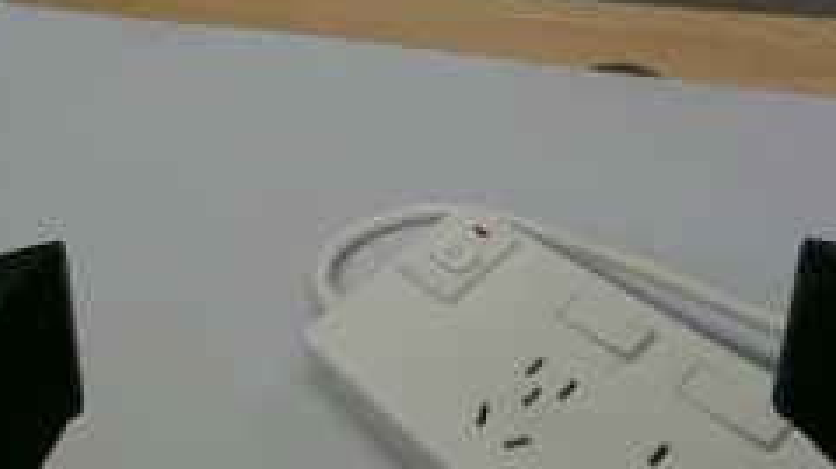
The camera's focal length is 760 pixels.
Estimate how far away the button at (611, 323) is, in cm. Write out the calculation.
Actual size ≈ 2.8 cm
Edge pixels: (572, 301), (648, 344)
Size in the image = √((648 − 572)² + (344 − 301)²) = 87 px
Distance from the camera = focal length × actual size / size in the image = 760 × 2.8 / 87 = 24.5 cm
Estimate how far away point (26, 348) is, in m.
0.080
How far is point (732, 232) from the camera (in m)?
0.291
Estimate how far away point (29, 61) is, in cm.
52.5
